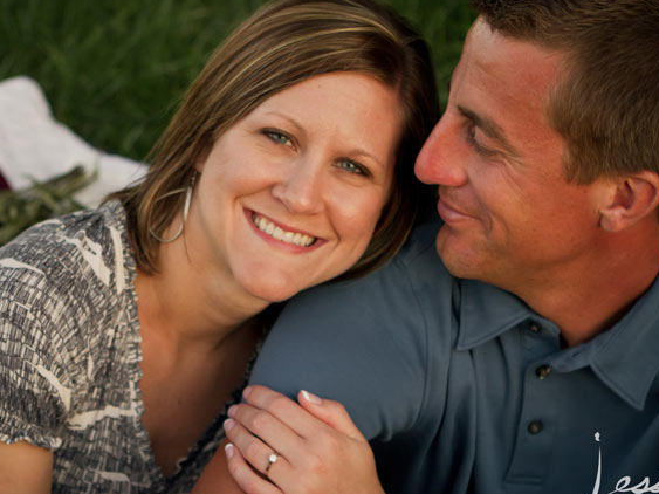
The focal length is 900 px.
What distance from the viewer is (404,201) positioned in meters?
2.52

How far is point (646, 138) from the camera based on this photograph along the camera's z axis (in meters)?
2.24

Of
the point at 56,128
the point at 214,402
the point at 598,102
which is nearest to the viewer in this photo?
the point at 598,102

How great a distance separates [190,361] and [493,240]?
922 millimetres

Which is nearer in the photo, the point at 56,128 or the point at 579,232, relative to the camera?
the point at 579,232

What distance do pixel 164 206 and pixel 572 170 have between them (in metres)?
1.08

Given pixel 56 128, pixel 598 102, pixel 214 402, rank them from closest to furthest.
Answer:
pixel 598 102, pixel 214 402, pixel 56 128

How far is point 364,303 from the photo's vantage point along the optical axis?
2421mm

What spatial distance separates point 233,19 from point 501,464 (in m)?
3.14

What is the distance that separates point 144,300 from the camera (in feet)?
8.03

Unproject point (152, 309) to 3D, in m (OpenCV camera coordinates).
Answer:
(-0.48, 0.17, 2.46)

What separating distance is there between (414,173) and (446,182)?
4.4 inches

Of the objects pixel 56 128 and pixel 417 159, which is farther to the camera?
pixel 56 128

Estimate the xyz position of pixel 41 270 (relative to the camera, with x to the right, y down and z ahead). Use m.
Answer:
(-0.69, 0.06, 2.13)

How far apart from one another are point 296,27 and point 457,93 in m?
0.44

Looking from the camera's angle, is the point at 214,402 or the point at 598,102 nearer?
the point at 598,102

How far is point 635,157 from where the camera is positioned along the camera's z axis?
226 centimetres

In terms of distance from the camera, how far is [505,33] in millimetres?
2223

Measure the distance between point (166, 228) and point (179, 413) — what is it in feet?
1.75

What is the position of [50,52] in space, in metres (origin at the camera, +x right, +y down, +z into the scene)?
(-1.41, -0.99, 4.53)

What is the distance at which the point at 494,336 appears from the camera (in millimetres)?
2418

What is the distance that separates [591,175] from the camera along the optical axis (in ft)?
7.42

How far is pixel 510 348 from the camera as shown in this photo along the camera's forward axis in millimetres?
2451
